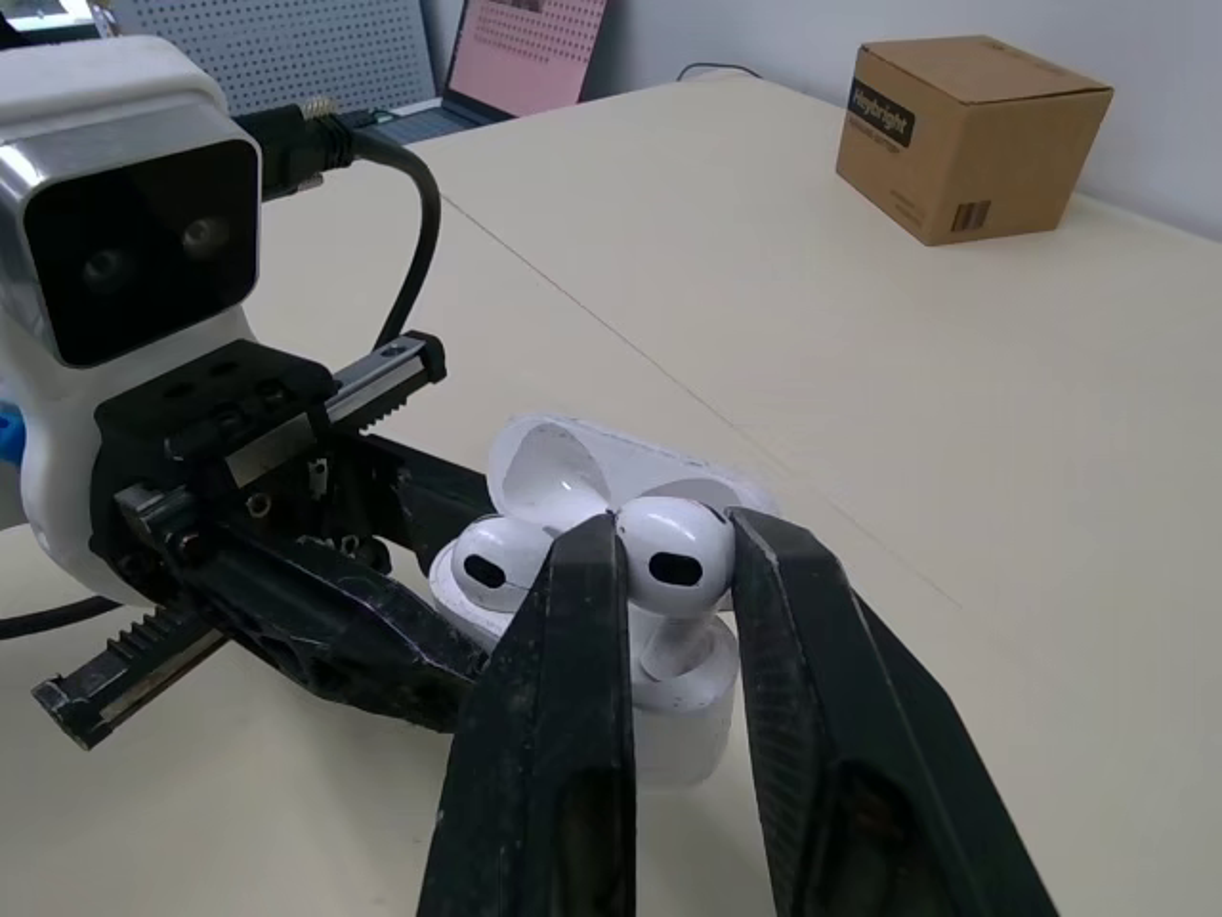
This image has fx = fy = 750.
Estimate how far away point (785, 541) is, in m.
0.09
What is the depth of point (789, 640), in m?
0.07
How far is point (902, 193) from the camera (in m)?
0.51
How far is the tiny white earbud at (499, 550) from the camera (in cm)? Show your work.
Physical size ~ 1.5 cm
Endpoints: (474, 603), (515, 519)
Size in pixels = sqrt((515 - 474)**2 + (603 - 519)**2) = 93 px
Distance = focal length * physical size / size in pixels = 750 * 1.5 / 93 = 12.1 cm
